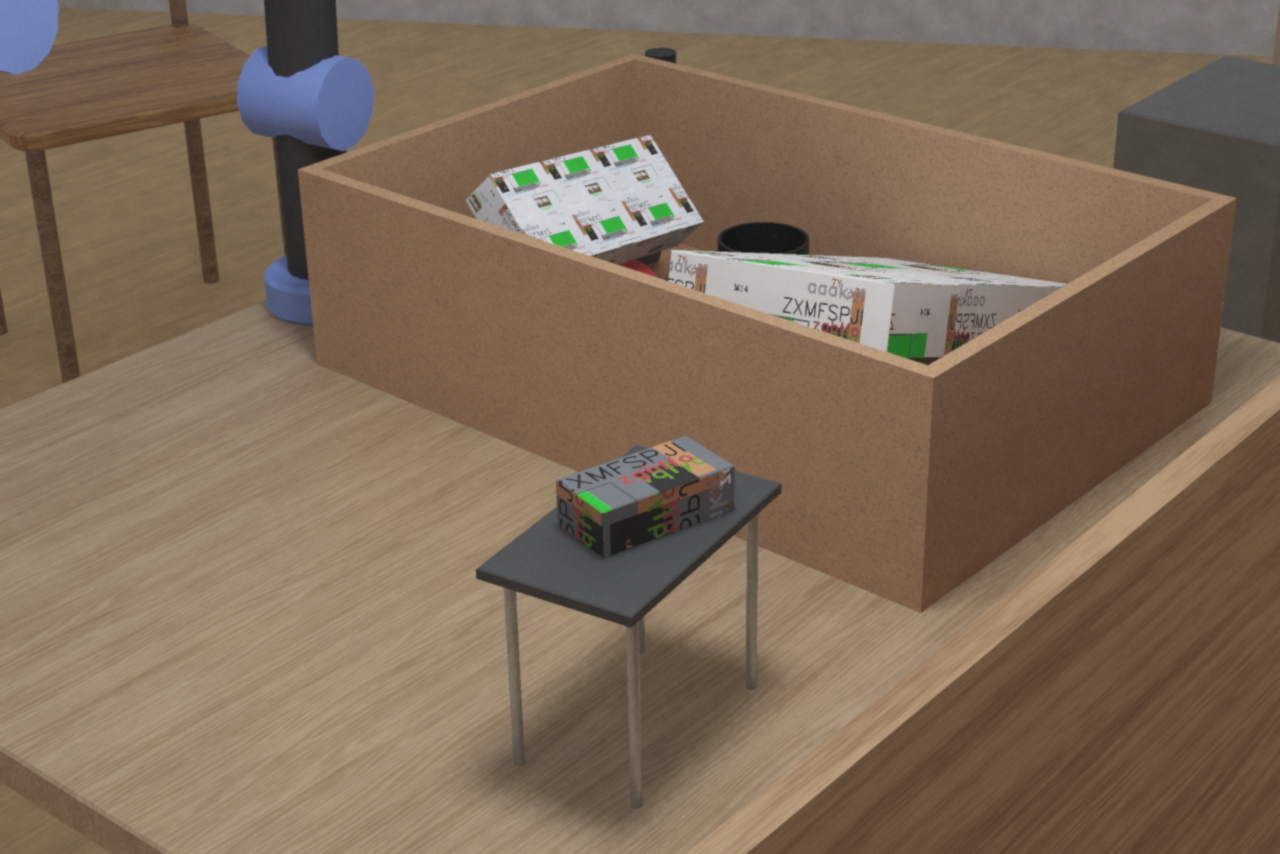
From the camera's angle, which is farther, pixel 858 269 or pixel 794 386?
pixel 858 269

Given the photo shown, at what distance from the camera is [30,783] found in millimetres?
1197

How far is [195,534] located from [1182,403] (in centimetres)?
74.2

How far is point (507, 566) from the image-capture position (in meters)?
1.114

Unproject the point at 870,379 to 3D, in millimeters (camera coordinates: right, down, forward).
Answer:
(145, -30, 1279)

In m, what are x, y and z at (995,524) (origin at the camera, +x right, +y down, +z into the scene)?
(0.240, 0.066, 1.366)

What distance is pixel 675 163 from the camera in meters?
1.863

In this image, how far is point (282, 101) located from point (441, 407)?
30.0cm

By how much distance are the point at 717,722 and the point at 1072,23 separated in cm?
380.5

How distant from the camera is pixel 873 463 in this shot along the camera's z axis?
4.274 ft

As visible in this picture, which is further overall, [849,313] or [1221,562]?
[849,313]

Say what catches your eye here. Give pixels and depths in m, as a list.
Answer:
- box [593,201]: 1.598 m

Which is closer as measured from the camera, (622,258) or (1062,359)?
(1062,359)

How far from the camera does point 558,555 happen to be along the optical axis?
1.124 meters

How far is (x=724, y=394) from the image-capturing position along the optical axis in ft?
4.499

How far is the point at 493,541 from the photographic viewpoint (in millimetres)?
1414

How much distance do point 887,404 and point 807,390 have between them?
0.208 feet

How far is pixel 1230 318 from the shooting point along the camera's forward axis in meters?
3.182
